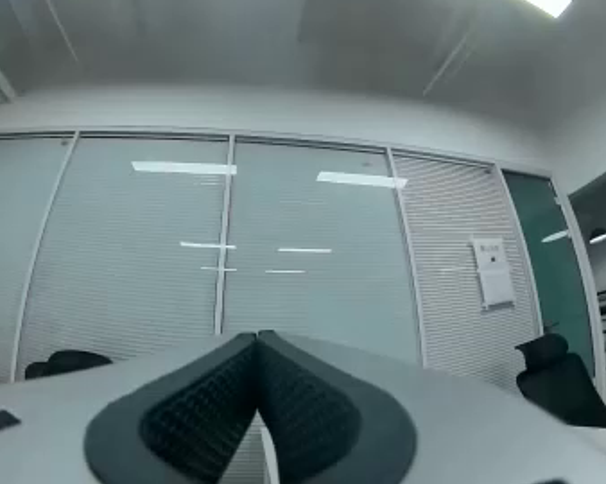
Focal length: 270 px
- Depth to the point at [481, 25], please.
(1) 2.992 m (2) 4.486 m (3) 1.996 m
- 3
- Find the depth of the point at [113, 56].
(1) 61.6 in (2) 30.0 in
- 1
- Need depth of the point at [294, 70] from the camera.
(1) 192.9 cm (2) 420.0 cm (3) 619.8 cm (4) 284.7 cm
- 1
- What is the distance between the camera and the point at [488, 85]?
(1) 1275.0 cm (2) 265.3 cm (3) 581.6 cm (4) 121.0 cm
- 2
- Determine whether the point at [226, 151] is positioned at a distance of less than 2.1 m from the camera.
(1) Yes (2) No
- 1
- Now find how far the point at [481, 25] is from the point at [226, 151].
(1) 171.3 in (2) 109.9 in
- 2
